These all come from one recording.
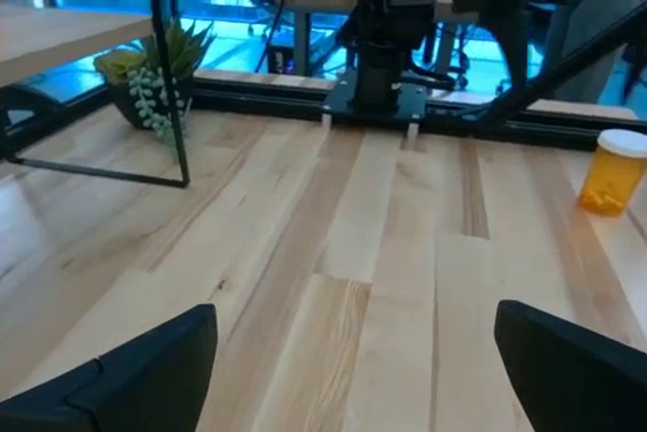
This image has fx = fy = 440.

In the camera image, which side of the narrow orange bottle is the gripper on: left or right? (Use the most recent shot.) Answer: left
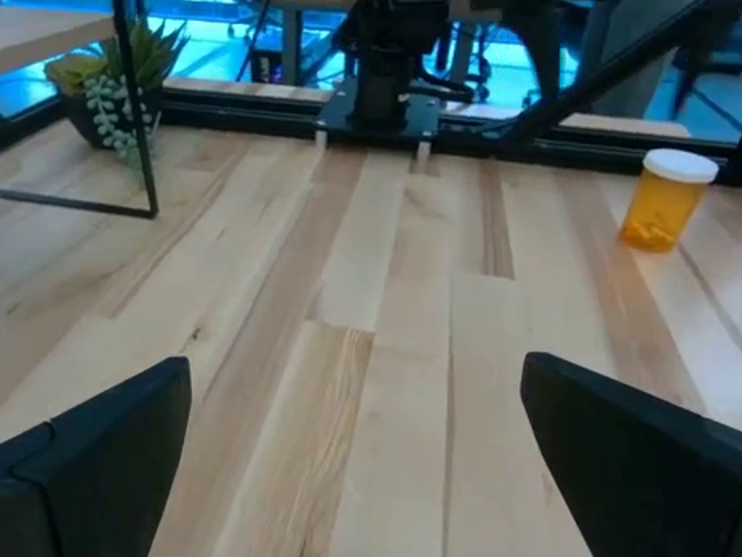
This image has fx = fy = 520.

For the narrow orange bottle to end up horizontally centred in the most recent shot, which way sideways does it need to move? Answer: left
